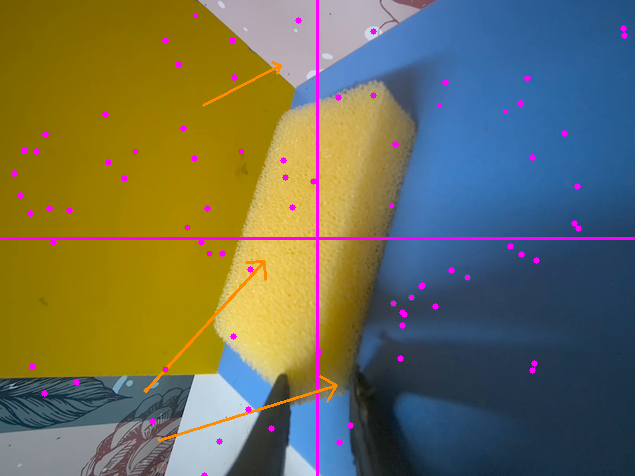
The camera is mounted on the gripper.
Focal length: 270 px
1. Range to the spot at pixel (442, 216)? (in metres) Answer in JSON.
{"estimate_m": 0.09}
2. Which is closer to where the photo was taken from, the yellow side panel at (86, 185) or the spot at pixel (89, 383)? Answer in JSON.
{"estimate": "yellow side panel at (86, 185)"}
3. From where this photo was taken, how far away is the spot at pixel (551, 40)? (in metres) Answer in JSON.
{"estimate_m": 0.08}
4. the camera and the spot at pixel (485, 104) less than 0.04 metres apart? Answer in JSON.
{"estimate": false}
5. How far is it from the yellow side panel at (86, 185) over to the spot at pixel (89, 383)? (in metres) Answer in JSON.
{"estimate_m": 0.49}
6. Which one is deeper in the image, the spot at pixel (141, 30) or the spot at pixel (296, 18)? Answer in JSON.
{"estimate": "spot at pixel (296, 18)"}
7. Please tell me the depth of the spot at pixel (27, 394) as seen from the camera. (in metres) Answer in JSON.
{"estimate_m": 0.41}
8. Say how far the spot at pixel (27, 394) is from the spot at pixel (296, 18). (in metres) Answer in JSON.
{"estimate_m": 0.62}
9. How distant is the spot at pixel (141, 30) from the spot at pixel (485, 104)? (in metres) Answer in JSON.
{"estimate_m": 0.17}
